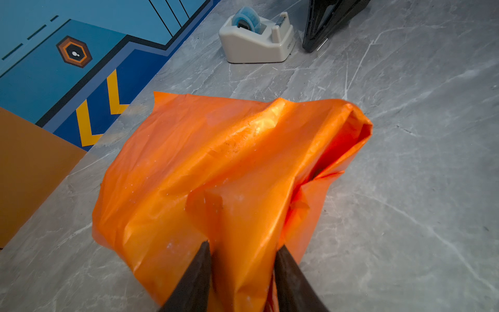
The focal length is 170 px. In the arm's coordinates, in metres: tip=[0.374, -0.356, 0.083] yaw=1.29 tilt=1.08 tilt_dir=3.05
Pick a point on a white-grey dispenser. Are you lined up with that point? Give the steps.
White-grey dispenser: at (256, 40)
Spot straight below the gripper: (241, 254)
Error right in the image ~ 0.014 m
Error up in the image ~ 0.270 m
Image right, in the arm's axes = (cos(yaw), sin(yaw)) = (cos(1.29), sin(1.29)) = (0.277, 0.961)
Image up, in the arm's axes = (-sin(yaw), cos(yaw)) = (-0.961, 0.277)
Move = error right * image right + error up * image up = 0.014 * (0.277, 0.961) + 0.270 * (-0.961, 0.277) = (-0.256, 0.088) m
Goal = tip + move = (0.374, -0.356) + (-0.256, 0.088) = (0.118, -0.268) m
Length of the move = sqrt((-0.256)**2 + 0.088**2) = 0.271 m
Lined up (within 0.02 m)? 0.271 >= 0.02, so no
